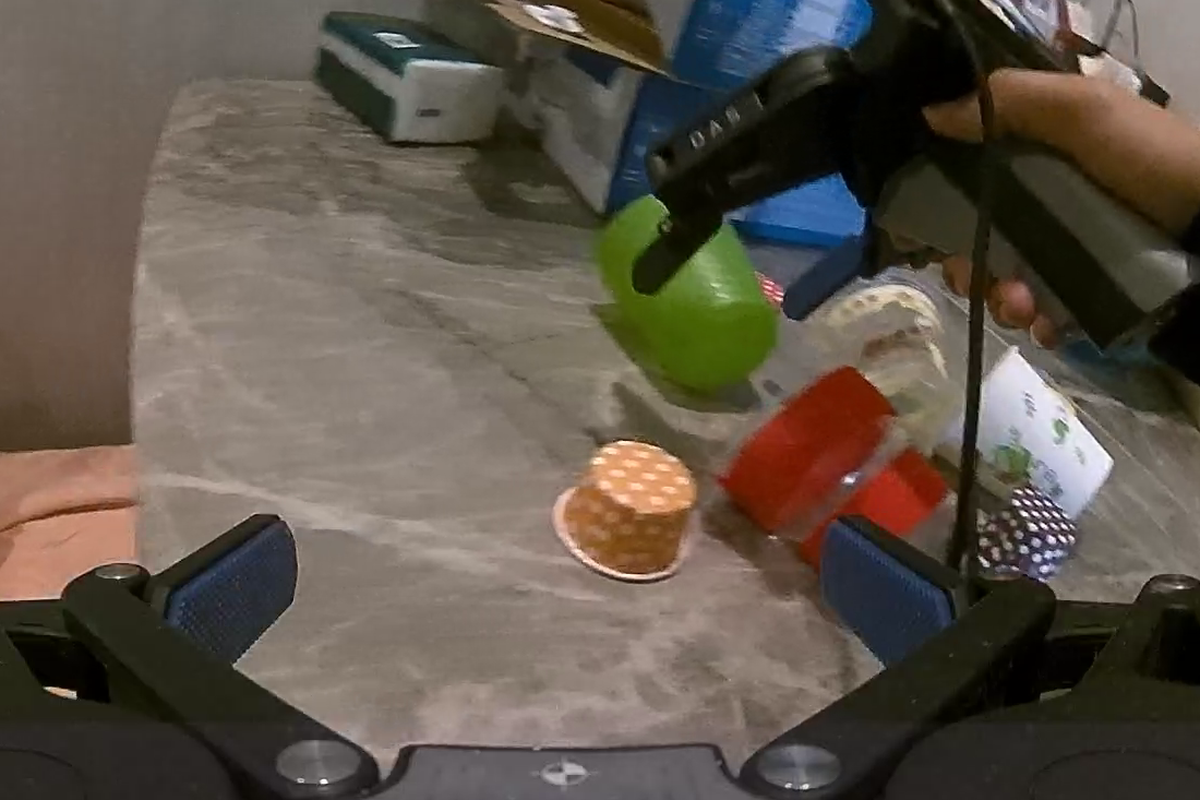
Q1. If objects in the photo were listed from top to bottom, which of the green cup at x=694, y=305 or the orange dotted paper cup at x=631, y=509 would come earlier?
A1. The green cup.

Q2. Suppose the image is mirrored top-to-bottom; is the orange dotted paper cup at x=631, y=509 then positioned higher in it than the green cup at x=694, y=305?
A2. Yes.

